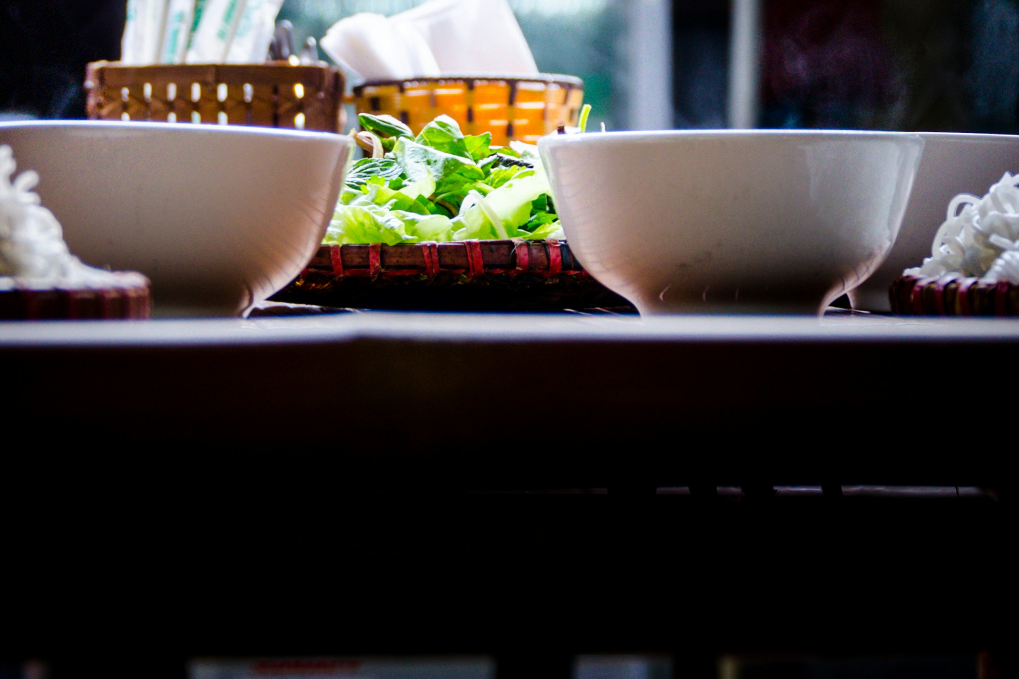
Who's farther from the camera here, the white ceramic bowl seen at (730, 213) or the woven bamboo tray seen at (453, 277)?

woven bamboo tray

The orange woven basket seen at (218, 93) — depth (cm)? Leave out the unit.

87.5

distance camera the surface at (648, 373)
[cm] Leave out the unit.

46.1

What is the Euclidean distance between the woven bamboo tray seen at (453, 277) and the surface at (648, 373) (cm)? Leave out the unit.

27.8

